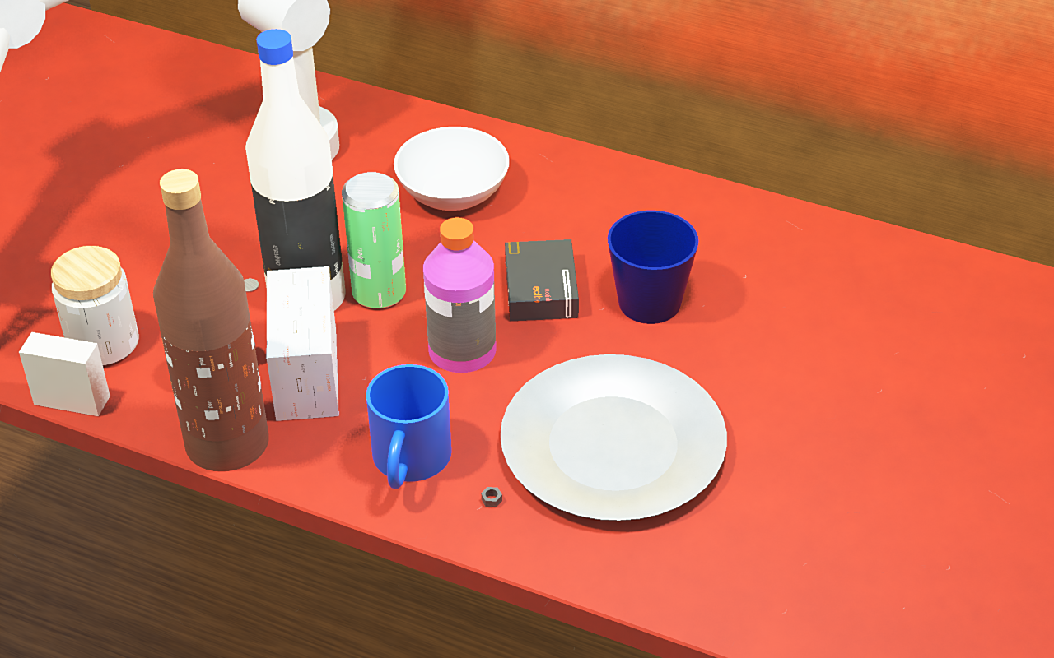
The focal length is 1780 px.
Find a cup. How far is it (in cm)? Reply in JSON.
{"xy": [651, 249], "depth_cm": 173.7}
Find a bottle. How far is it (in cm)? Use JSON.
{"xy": [292, 173], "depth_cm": 160.3}
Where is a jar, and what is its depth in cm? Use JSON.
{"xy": [95, 301], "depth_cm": 162.7}
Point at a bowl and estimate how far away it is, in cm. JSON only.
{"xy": [451, 167], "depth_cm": 188.7}
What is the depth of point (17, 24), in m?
1.670
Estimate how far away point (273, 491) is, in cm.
156.9
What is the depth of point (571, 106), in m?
2.026
